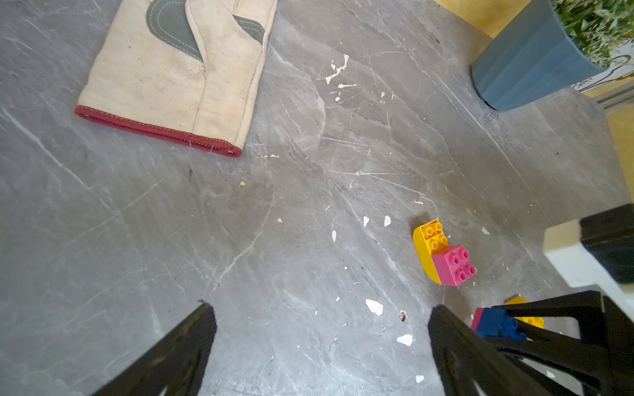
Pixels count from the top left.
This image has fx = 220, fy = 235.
the joined yellow-and-pink studded bricks at (443, 254) left or right of hand:
right
fingers to the joined yellow-and-pink studded bricks at (443, 254) forward along the gripper's axis:
0.12 meters
